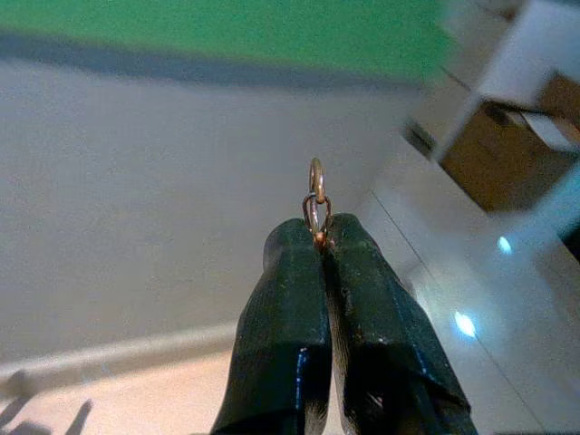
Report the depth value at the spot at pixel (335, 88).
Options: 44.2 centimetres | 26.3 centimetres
44.2 centimetres
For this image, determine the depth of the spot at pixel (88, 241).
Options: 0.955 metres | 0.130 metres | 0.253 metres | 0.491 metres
0.491 metres
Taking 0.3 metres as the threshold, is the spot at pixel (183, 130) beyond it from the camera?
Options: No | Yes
Yes
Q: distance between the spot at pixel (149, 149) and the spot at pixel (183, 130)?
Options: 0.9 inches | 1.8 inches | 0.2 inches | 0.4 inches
1.8 inches
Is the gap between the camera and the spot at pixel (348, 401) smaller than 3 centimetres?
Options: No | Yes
No
